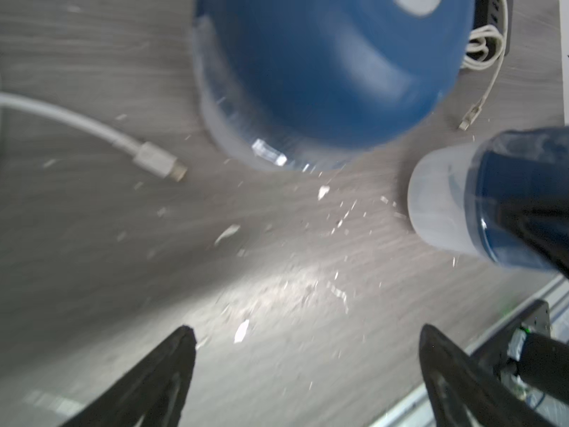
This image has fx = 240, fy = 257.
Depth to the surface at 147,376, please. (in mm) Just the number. 74
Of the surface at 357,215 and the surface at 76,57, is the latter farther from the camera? no
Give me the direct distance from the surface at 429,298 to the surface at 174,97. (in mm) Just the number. 274
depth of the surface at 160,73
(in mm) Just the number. 133
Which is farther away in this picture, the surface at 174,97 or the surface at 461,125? surface at 461,125
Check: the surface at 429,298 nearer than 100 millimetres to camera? no
